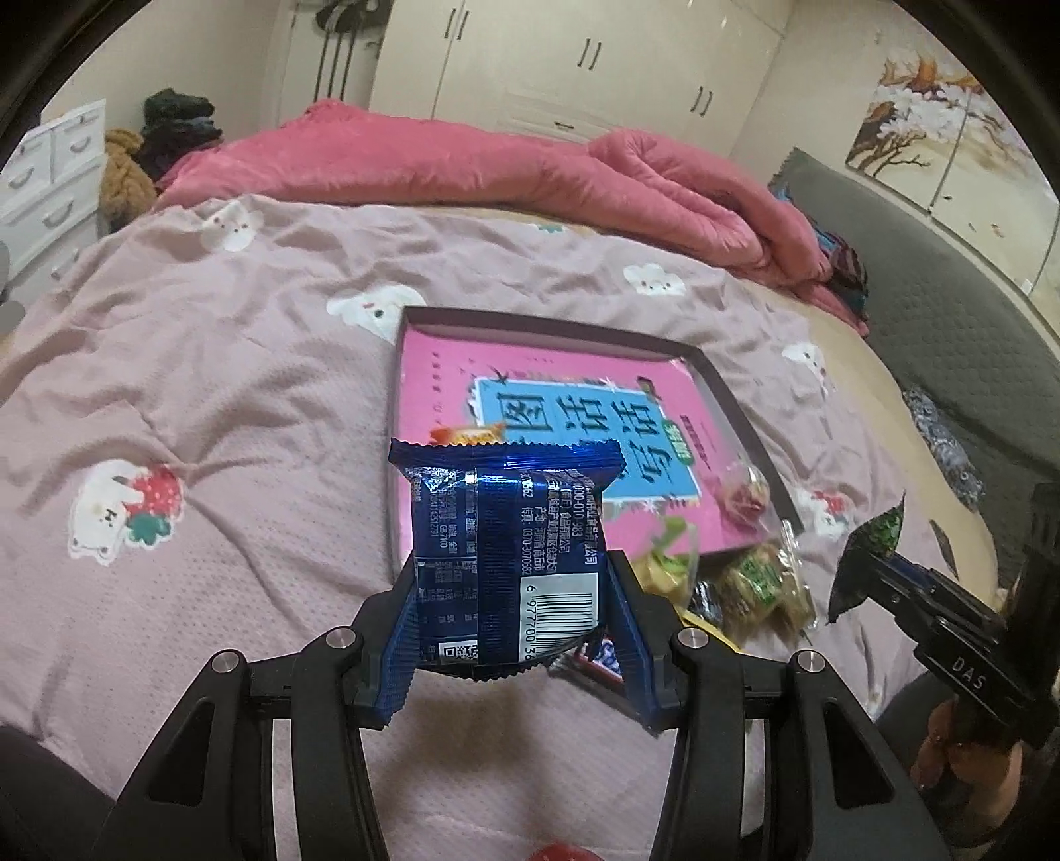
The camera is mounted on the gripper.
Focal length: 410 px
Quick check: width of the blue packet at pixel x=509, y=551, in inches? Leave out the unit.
2.0

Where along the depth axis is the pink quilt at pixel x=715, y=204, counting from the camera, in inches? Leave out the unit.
30.7

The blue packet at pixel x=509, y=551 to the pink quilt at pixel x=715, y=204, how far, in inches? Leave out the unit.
41.0

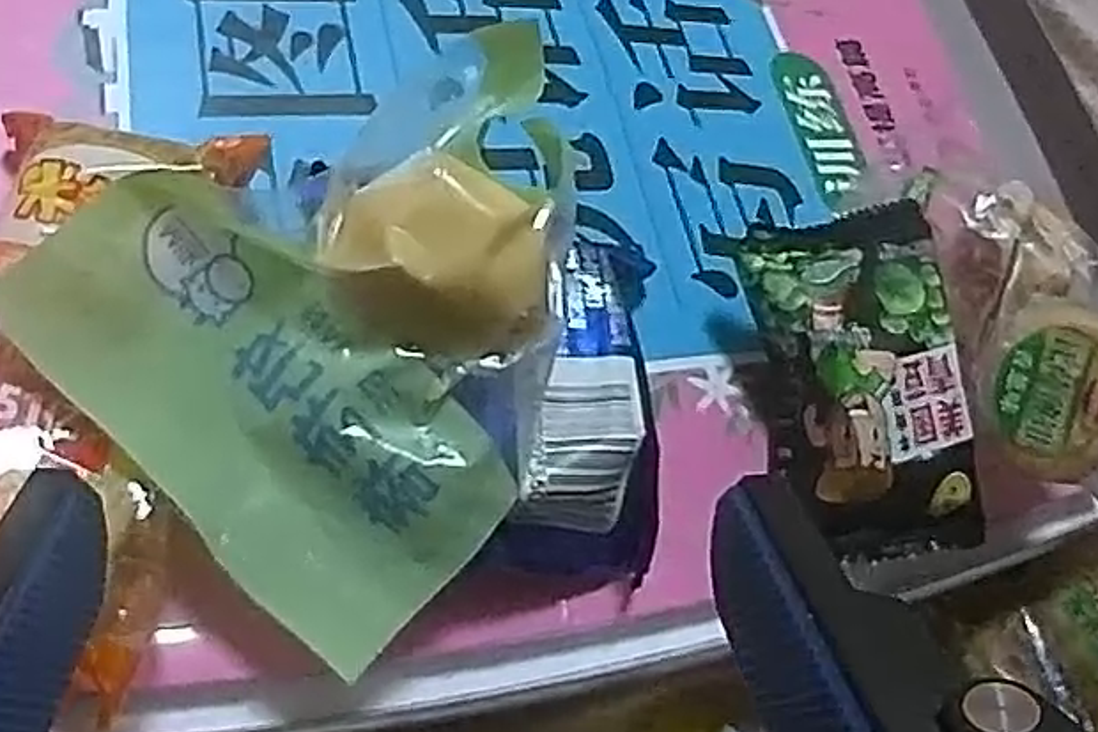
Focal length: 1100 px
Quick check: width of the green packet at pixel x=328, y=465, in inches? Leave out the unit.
1.5

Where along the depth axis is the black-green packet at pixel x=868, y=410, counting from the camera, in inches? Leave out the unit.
7.5

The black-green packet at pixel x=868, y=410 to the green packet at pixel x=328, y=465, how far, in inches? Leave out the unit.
4.0

